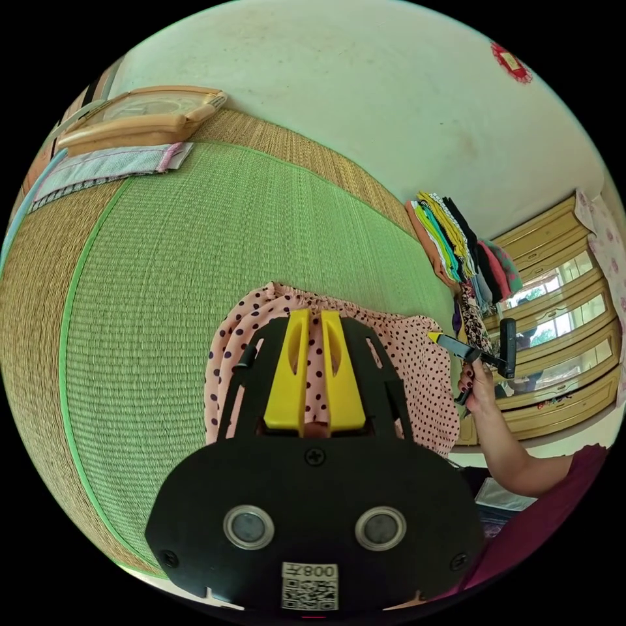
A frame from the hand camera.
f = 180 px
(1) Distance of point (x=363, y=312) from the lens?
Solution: 41.2 cm
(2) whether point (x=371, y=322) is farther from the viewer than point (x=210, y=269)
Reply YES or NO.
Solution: YES
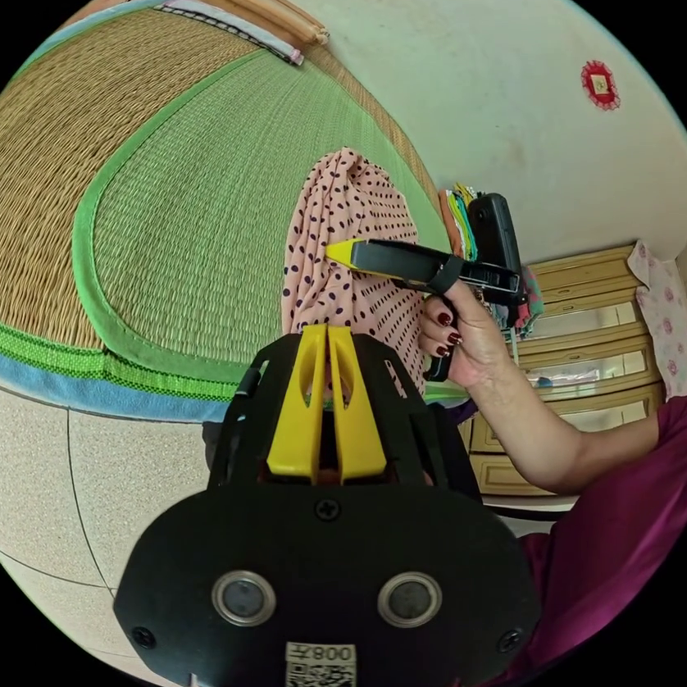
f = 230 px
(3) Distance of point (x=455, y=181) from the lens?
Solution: 123.1 cm
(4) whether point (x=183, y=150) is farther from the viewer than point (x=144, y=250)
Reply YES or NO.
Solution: YES
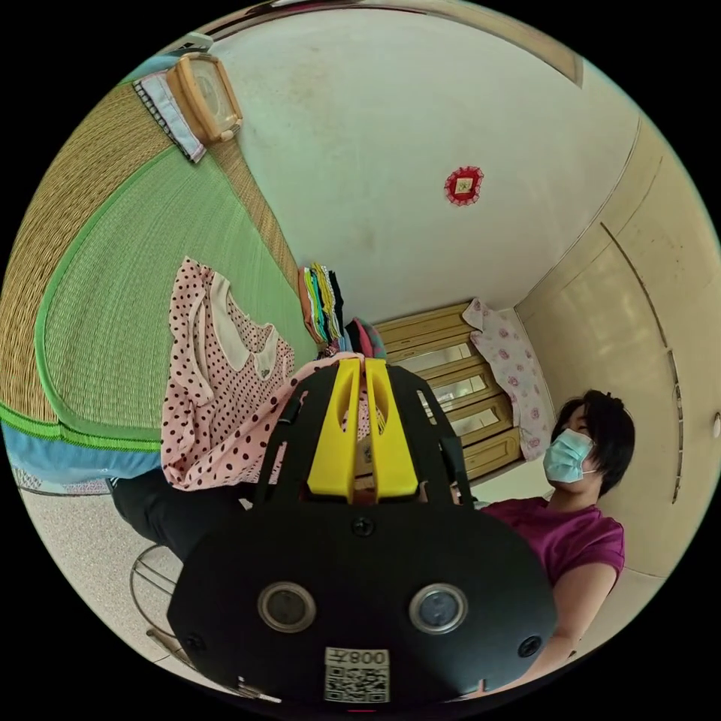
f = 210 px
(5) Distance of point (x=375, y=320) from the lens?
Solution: 292.1 cm
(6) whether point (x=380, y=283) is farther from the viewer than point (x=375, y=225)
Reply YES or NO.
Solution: YES
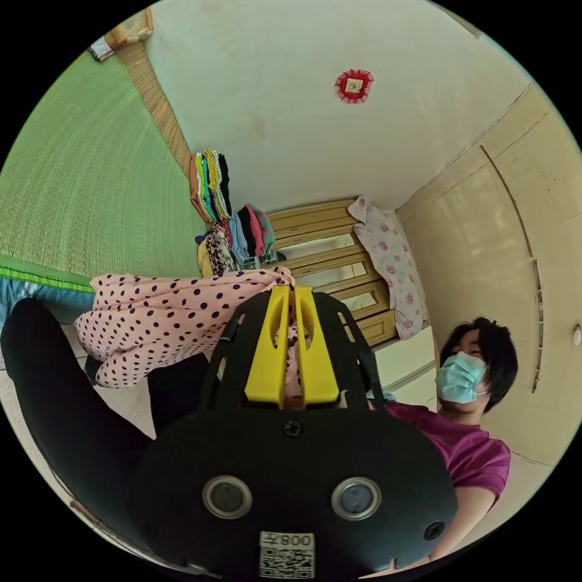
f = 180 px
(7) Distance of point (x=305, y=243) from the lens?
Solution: 262.3 cm
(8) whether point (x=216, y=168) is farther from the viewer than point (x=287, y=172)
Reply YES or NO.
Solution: NO
